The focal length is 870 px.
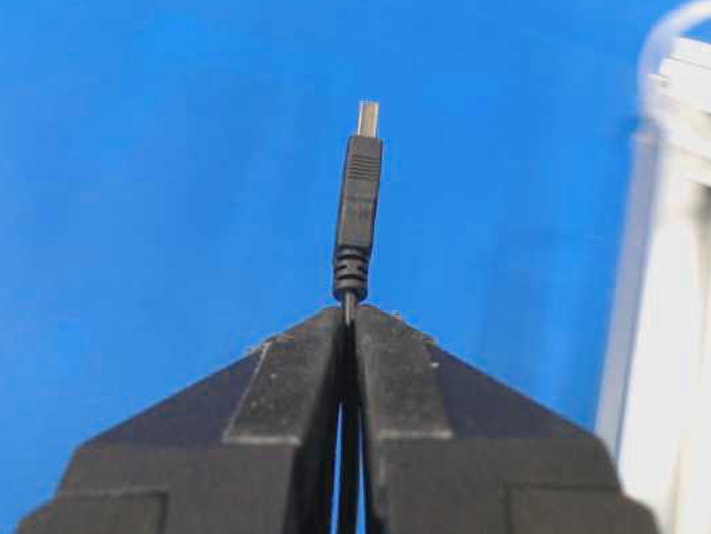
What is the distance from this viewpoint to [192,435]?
8.4cm

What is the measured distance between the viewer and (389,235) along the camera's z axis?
0.28 metres

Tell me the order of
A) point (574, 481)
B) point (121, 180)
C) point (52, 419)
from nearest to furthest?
point (574, 481) < point (52, 419) < point (121, 180)

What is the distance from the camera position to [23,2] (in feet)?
1.06

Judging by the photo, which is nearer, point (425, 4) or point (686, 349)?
point (686, 349)

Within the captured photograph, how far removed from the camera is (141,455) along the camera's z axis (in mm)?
78

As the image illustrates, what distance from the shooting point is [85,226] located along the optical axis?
0.905 ft

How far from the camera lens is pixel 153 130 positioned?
298 mm

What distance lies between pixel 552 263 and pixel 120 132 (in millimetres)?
150

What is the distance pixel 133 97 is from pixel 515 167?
13.4 cm

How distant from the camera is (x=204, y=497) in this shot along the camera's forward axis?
0.07 metres

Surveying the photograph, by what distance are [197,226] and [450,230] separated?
8.2 cm

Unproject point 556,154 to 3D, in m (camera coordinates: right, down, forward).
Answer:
(0.070, -0.039, 0.306)

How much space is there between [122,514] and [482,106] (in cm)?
26.6

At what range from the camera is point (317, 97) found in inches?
12.27

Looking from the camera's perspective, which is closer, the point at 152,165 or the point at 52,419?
the point at 52,419

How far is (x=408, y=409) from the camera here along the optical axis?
0.09 m

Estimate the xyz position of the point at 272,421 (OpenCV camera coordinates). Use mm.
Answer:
(-9, 16, 90)

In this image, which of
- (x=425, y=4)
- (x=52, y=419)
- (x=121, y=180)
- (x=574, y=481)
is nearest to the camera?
(x=574, y=481)

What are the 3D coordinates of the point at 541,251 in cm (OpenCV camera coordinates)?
(6.0, -0.5, 28.5)

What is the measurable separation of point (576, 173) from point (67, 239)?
0.17m

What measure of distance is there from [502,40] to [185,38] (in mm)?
118

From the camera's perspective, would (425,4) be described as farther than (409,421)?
Yes
